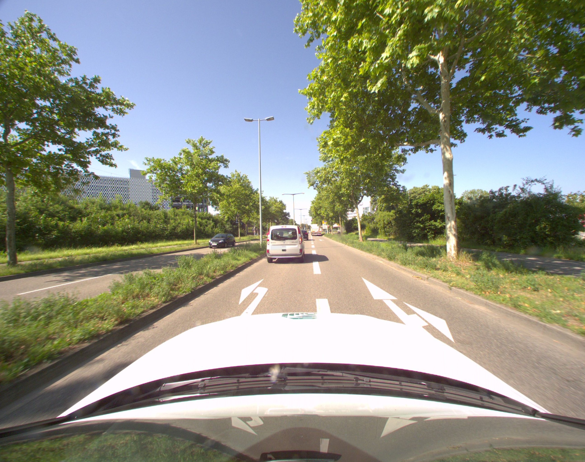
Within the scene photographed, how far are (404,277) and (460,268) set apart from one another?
157cm

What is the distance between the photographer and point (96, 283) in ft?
22.8

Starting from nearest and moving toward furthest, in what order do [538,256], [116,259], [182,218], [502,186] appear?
1. [538,256]
2. [116,259]
3. [502,186]
4. [182,218]

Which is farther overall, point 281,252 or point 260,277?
point 281,252

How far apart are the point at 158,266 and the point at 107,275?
2.28m

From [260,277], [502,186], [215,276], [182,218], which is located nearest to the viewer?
[215,276]

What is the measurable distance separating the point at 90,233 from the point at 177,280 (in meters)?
27.0

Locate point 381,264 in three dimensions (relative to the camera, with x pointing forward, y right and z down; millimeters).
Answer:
(9193, 3582, 1430)

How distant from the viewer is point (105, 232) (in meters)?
24.8

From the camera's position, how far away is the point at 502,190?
50.4ft

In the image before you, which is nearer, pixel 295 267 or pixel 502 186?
pixel 295 267

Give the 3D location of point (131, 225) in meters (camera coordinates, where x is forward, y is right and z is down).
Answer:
(28.65, -21.55, -0.49)

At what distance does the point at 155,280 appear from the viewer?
4957 mm

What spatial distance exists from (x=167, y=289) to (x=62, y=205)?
3286 centimetres

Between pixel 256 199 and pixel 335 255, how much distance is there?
27.0 meters

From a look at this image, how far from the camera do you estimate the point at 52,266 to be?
30.8 feet

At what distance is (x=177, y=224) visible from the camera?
41484mm

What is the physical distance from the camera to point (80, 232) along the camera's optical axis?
2182 cm

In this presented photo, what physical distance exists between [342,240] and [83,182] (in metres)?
20.5

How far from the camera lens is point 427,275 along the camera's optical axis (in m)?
6.22

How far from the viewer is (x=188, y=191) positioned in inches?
825

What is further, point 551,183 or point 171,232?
point 171,232

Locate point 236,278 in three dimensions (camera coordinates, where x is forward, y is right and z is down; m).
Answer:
(7.11, -1.96, 1.55)
